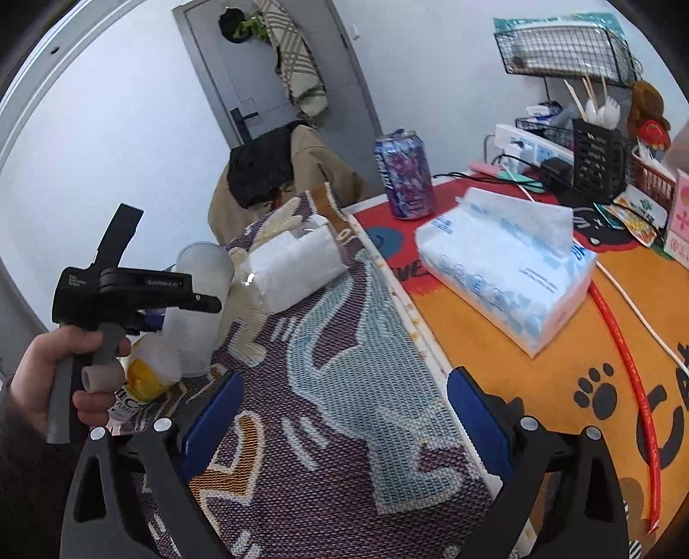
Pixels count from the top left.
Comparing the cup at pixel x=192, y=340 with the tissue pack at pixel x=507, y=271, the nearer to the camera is the tissue pack.
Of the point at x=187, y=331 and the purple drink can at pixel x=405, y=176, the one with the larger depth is the purple drink can at pixel x=405, y=176.
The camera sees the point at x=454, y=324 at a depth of 199 millimetres.
